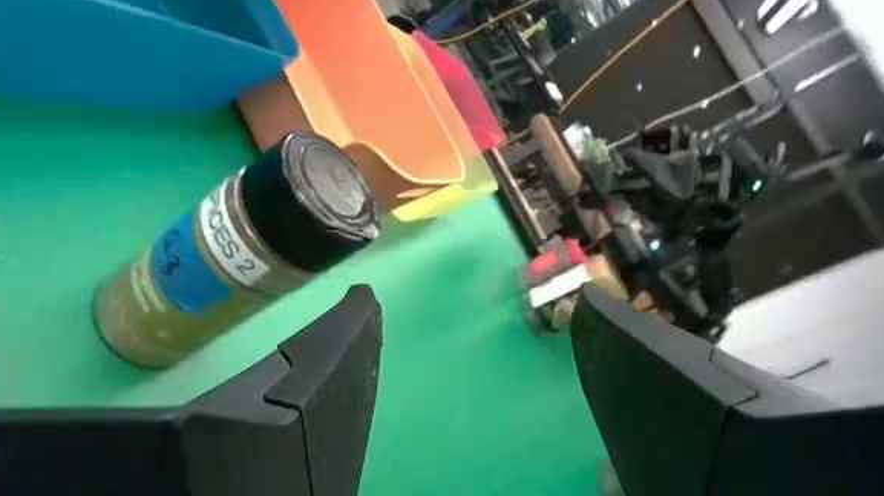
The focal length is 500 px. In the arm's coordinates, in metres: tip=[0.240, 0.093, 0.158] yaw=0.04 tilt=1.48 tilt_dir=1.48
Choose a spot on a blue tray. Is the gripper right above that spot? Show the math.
Blue tray: pixel (103, 22)
Spot straight below the gripper: below the picture
Offset right in the picture ≈ -0.117 m
Offset up in the picture ≈ 0.120 m
Picture right, in the arm's axes = (cos(yaw), sin(yaw)) = (cos(0.04), sin(0.04)) = (0.999, 0.040)
Picture up, in the arm's axes = (-sin(yaw), cos(yaw)) = (-0.040, 0.999)
Move = offset right · picture right + offset up · picture up = -0.117 · (0.999, 0.040) + 0.120 · (-0.040, 0.999) = (-0.122, 0.115) m
New position = tip + move = (0.240, 0.093) + (-0.122, 0.115) = (0.118, 0.208) m
Distance to move = √((-0.122)² + 0.115²) = 0.168 m
Lined up (within 0.02 m)? 0.168 ≥ 0.02, so no
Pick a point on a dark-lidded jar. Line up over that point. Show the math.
Dark-lidded jar: pixel (241, 244)
Spot straight below the gripper: below the picture
Offset right in the picture ≈ -0.030 m
Offset up in the picture ≈ 0.049 m
Picture right, in the arm's axes = (cos(yaw), sin(yaw)) = (cos(0.04), sin(0.04)) = (0.999, 0.040)
Picture up, in the arm's axes = (-sin(yaw), cos(yaw)) = (-0.040, 0.999)
Move = offset right · picture right + offset up · picture up = -0.030 · (0.999, 0.040) + 0.049 · (-0.040, 0.999) = (-0.032, 0.048) m
New position = tip + move = (0.240, 0.093) + (-0.032, 0.048) = (0.208, 0.141) m
Distance to move = √((-0.032)² + 0.048²) = 0.058 m
Lined up before the move (within 0.02 m)? 0.058 ≥ 0.02, so no
